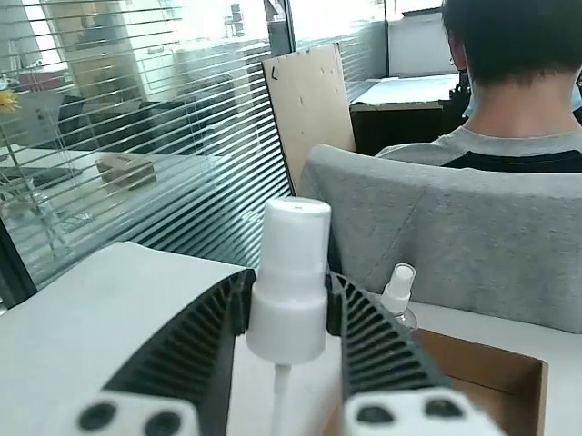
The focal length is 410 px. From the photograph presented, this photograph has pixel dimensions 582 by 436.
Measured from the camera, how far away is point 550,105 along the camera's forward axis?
50.7 cm

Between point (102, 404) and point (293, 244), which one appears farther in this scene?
point (293, 244)

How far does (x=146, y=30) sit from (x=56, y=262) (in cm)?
56.1

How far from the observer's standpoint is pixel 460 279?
1.659 ft

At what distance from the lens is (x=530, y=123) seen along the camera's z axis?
20.50 inches

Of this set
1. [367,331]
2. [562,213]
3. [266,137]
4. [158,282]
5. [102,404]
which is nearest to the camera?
[102,404]

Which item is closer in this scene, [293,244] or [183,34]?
[293,244]

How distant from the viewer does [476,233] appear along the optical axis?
1.519 feet

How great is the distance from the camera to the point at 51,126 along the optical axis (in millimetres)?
795

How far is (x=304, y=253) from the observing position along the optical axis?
0.12 meters

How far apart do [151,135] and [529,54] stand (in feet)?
2.73

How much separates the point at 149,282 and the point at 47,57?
1.550ft

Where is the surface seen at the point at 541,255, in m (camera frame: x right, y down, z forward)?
(0.258, 0.040, 0.438)

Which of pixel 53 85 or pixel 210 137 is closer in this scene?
pixel 53 85

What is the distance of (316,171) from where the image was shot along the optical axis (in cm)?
52.7

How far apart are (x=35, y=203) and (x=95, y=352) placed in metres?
0.38

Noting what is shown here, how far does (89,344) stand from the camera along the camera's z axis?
0.57 meters

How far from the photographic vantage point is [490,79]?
0.52 meters

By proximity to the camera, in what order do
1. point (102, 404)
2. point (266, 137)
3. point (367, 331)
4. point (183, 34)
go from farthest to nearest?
point (266, 137) > point (183, 34) > point (367, 331) > point (102, 404)

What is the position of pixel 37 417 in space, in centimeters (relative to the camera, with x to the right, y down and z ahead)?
(-30.3, 23.2, 47.4)

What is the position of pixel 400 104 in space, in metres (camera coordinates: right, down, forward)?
(0.455, -0.511, 1.834)

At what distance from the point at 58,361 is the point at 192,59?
2.732 ft

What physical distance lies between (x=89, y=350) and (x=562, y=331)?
60.6 cm
